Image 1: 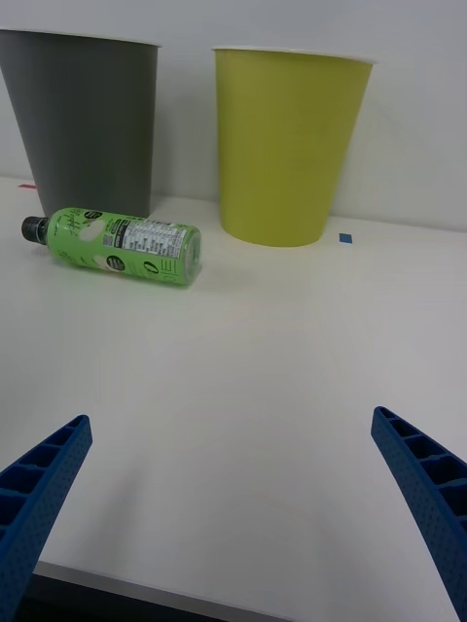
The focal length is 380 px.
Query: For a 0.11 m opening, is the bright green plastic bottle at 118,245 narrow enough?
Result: yes
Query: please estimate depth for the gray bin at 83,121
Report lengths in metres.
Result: It's 0.452 m away.
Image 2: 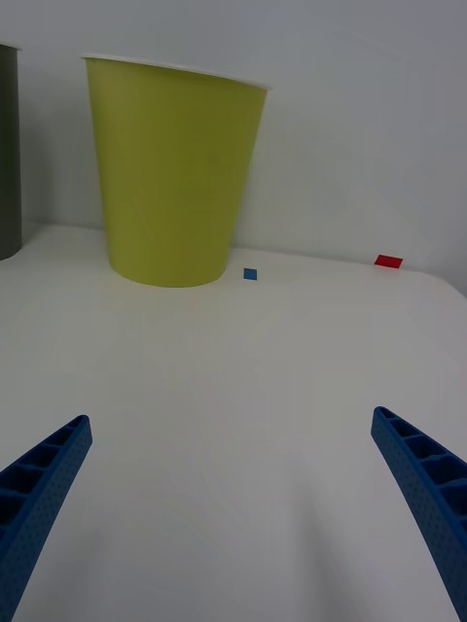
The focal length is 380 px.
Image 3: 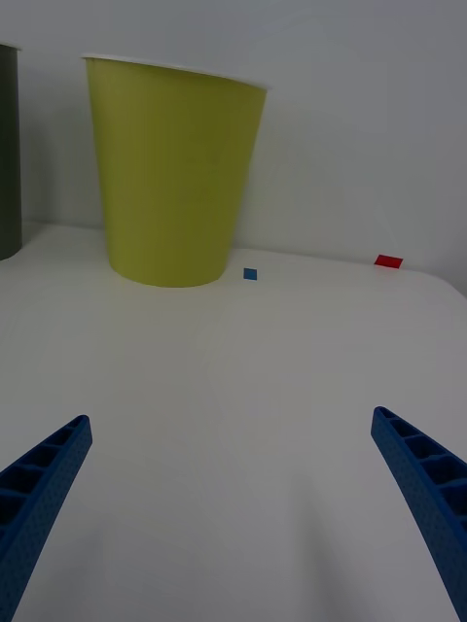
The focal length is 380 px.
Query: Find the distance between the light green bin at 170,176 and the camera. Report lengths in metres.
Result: About 0.389 m.
